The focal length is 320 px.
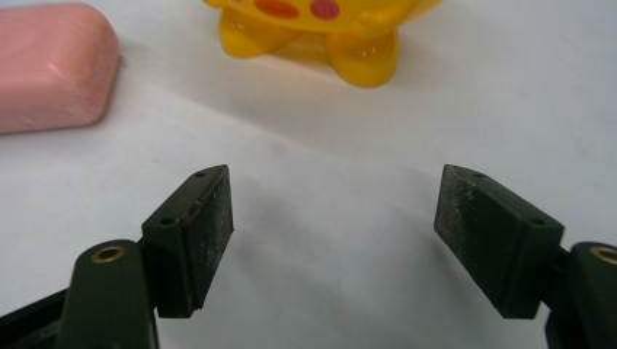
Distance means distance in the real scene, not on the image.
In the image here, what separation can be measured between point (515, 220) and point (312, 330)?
64 mm

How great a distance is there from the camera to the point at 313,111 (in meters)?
0.137

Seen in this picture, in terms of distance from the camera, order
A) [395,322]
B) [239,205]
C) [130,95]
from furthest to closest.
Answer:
[130,95] > [239,205] > [395,322]

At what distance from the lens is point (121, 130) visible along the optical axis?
0.446 feet

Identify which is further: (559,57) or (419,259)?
(559,57)

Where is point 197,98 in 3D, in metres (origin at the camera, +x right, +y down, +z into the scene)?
(-0.050, -0.034, 0.143)

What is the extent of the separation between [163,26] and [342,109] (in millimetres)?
111

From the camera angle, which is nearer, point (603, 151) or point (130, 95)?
point (603, 151)

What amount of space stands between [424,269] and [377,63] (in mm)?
87

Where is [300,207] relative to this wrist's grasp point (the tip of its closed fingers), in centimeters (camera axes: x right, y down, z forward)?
(-1.2, 0.5, 0.3)

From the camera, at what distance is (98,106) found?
132 mm

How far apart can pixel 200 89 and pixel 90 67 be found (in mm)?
43

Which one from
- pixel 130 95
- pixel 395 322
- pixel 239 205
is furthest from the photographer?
pixel 130 95

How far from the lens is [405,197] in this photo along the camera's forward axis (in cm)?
11.6

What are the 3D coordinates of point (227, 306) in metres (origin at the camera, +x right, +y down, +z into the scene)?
(-0.025, 0.042, 0.100)

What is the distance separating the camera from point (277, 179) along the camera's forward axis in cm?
12.1

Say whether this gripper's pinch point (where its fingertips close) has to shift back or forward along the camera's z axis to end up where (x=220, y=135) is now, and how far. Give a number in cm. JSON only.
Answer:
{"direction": "forward", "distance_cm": 2.0}

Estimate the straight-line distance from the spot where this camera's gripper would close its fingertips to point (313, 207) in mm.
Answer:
9

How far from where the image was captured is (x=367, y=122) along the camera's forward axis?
0.437 ft

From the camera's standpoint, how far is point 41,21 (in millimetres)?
131

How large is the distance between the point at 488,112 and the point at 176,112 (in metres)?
0.135

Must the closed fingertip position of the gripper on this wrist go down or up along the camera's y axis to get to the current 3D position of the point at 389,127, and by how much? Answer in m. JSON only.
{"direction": "up", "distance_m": 0.026}

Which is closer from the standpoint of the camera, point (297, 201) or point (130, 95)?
point (297, 201)

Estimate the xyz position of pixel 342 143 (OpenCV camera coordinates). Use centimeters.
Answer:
(1.4, -1.3, 12.8)

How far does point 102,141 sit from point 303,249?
0.319ft

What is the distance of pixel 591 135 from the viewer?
127 millimetres

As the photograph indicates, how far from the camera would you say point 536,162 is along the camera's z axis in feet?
0.400
